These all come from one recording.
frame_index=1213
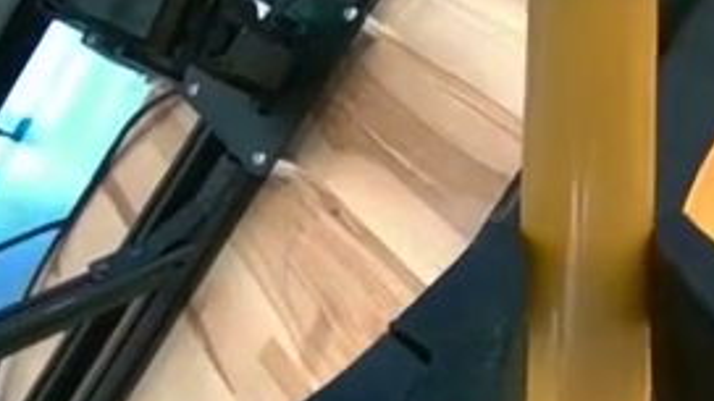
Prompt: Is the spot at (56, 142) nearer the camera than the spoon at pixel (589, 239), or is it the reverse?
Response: The spoon at pixel (589, 239).

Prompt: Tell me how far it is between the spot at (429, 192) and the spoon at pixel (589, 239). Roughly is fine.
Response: 15 in.

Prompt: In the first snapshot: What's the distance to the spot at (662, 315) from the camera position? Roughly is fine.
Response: 3 in.

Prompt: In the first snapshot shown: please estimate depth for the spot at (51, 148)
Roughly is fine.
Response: 107 in.

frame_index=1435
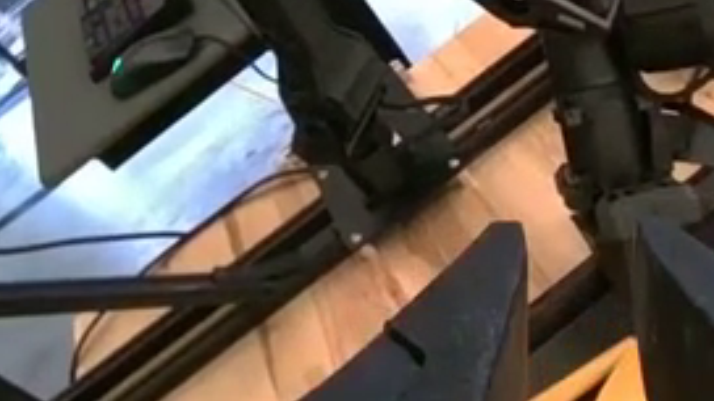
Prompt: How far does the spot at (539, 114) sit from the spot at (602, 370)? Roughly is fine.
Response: 11 in.

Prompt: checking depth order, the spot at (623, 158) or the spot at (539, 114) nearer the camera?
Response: The spot at (623, 158).

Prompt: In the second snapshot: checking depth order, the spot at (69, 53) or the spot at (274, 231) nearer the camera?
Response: The spot at (274, 231).

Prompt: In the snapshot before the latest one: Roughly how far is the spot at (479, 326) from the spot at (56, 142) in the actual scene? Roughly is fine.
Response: 109 in.

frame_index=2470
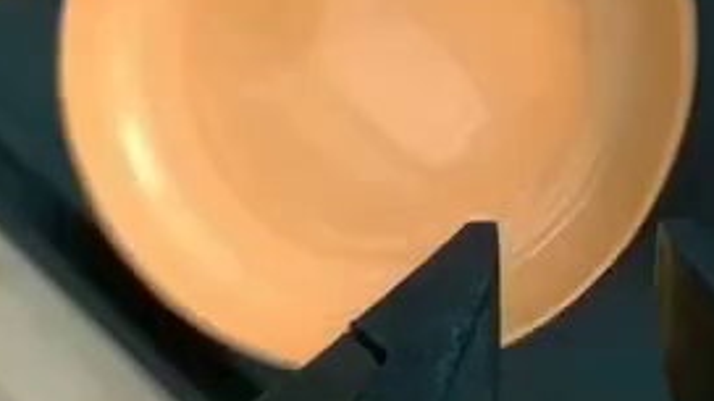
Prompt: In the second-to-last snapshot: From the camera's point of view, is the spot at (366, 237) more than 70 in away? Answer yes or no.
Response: No.

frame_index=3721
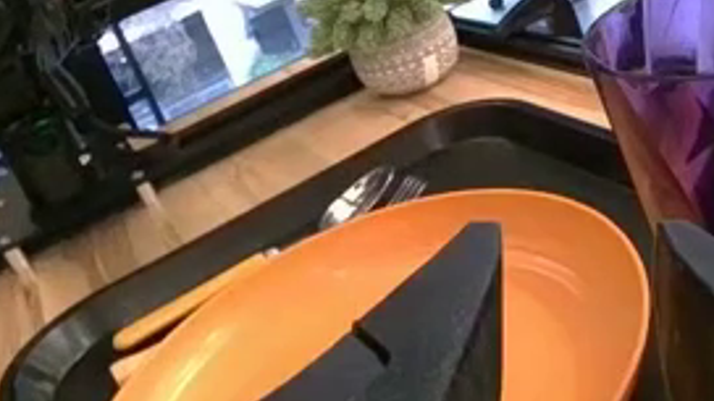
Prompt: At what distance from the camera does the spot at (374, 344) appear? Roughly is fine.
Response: 3 in.

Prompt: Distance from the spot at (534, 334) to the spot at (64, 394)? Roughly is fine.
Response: 11 in.

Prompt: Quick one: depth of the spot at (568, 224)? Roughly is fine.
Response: 16 in.

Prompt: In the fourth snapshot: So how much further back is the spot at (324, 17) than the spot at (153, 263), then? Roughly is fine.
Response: 5 in.

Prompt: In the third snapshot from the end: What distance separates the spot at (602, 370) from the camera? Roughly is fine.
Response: 22 in.

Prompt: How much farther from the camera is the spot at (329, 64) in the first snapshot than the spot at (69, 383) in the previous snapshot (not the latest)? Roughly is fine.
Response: 5 in.

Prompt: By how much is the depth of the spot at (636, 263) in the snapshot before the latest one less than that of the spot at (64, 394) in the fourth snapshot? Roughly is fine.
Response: 7 in.

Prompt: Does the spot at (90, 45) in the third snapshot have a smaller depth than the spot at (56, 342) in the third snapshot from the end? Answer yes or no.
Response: Yes.

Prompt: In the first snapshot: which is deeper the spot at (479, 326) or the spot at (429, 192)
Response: The spot at (429, 192).

